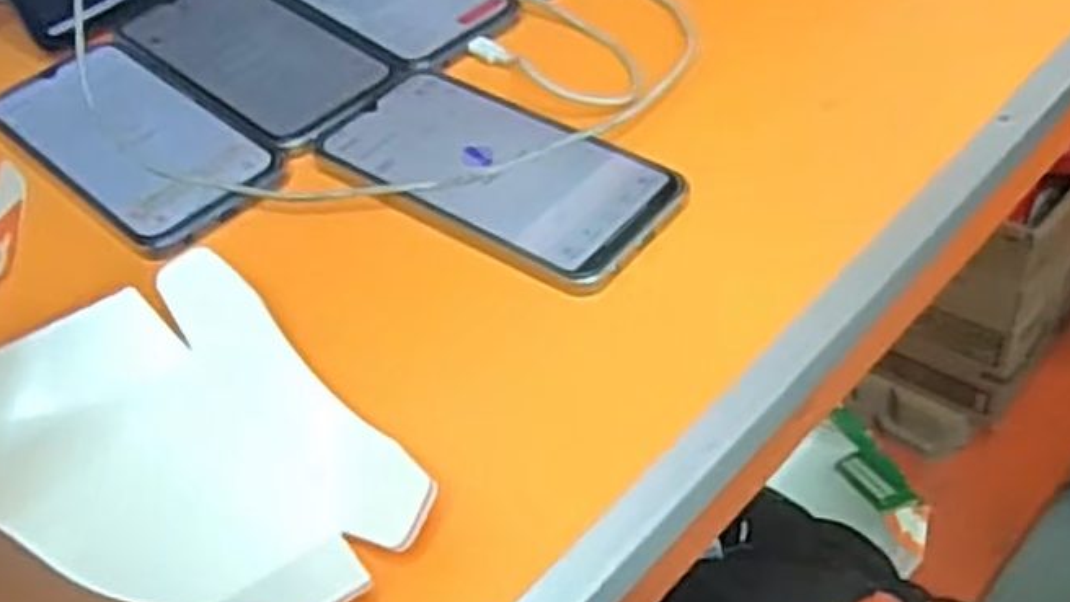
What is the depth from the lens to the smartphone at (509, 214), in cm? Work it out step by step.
Edge pixels: (348, 120), (647, 242)
Physical size parallel to the image plane ~ 14.8 cm
Size in the image = sqrt((647 - 348)**2 + (242 - 120)**2) = 323 px
Focal length ~ 1140 px
Depth = focal length * physical size / size in the image = 1140 * 14.8 / 323 = 52.2 cm
